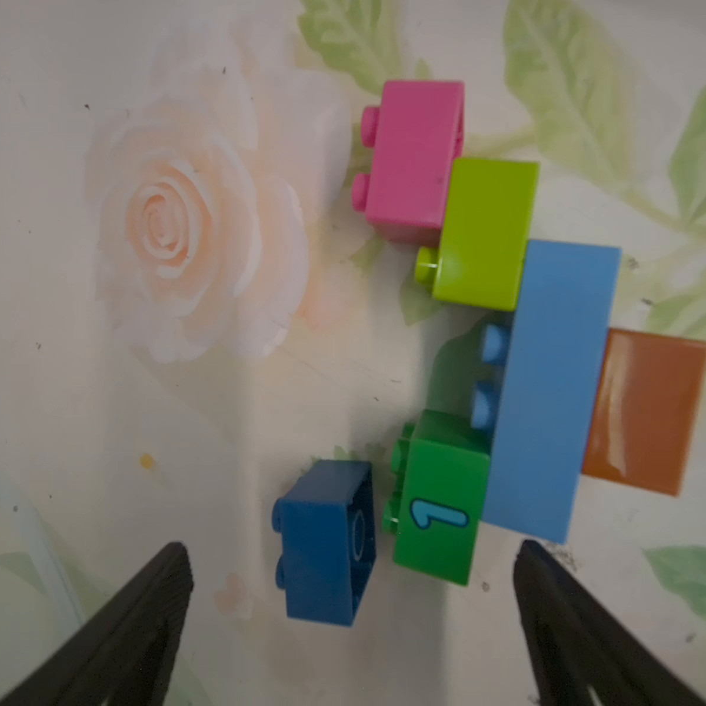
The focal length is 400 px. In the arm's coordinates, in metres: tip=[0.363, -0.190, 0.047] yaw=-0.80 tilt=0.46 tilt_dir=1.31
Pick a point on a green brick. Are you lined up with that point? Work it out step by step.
Green brick: at (440, 454)
Where the gripper would land: (387, 489)
Gap right in the picture ≈ 0.019 m
Gap up in the picture ≈ 0.022 m
Picture right, in the arm's axes = (cos(yaw), sin(yaw)) = (cos(-0.80), sin(-0.80)) = (0.697, -0.717)
Picture up, in the arm's axes = (-sin(yaw), cos(yaw)) = (0.717, 0.697)
Move = gap right * picture right + gap up * picture up = 0.019 * (0.697, -0.717) + 0.022 * (0.717, 0.697) = (0.029, 0.002) m
New position = tip + move = (0.363, -0.190) + (0.029, 0.002) = (0.392, -0.188) m
Length of the move = sqrt(0.029^2 + 0.002^2) = 0.029 m
Lined up (within 0.02 m)? 0.029 >= 0.02, so no
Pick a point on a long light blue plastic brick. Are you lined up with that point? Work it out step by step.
Long light blue plastic brick: at (558, 336)
Where the gripper would land: (387, 489)
Gap right in the picture ≈ 0.046 m
Gap up in the picture ≈ 0.052 m
Picture right, in the arm's axes = (cos(yaw), sin(yaw)) = (cos(-0.80), sin(-0.80)) = (0.697, -0.717)
Picture up, in the arm's axes = (-sin(yaw), cos(yaw)) = (0.717, 0.697)
Move = gap right * picture right + gap up * picture up = 0.046 * (0.697, -0.717) + 0.052 * (0.717, 0.697) = (0.069, 0.003) m
New position = tip + move = (0.363, -0.190) + (0.069, 0.003) = (0.432, -0.187) m
Length of the move = sqrt(0.069^2 + 0.003^2) = 0.069 m
Lined up (within 0.02 m)? 0.069 >= 0.02, so no
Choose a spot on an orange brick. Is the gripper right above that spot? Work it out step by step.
Orange brick: at (648, 395)
Where the gripper would land: (387, 489)
Gap right in the picture ≈ 0.064 m
Gap up in the picture ≈ 0.039 m
Picture right, in the arm's axes = (cos(yaw), sin(yaw)) = (cos(-0.80), sin(-0.80)) = (0.697, -0.717)
Picture up, in the arm's axes = (-sin(yaw), cos(yaw)) = (0.717, 0.697)
Move = gap right * picture right + gap up * picture up = 0.064 * (0.697, -0.717) + 0.039 * (0.717, 0.697) = (0.073, -0.019) m
New position = tip + move = (0.363, -0.190) + (0.073, -0.019) = (0.436, -0.209) m
Length of the move = sqrt(0.073^2 + (-0.019)^2) = 0.075 m
Lined up (within 0.02 m)? 0.075 >= 0.02, so no
